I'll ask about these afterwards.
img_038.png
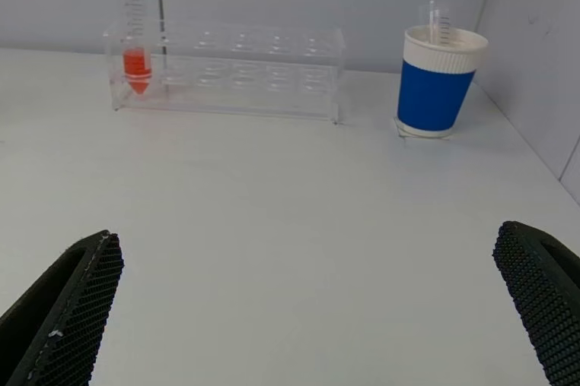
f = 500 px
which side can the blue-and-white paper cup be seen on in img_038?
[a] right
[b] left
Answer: a
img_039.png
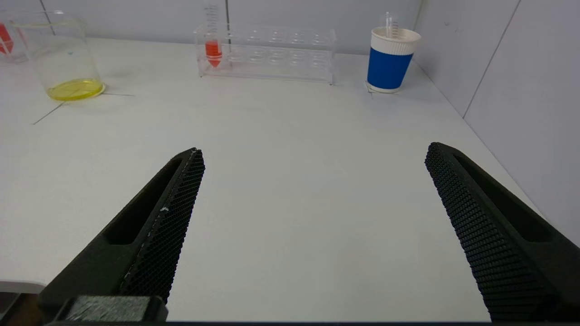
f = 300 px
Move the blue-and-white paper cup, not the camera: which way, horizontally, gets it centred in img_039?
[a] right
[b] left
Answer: b
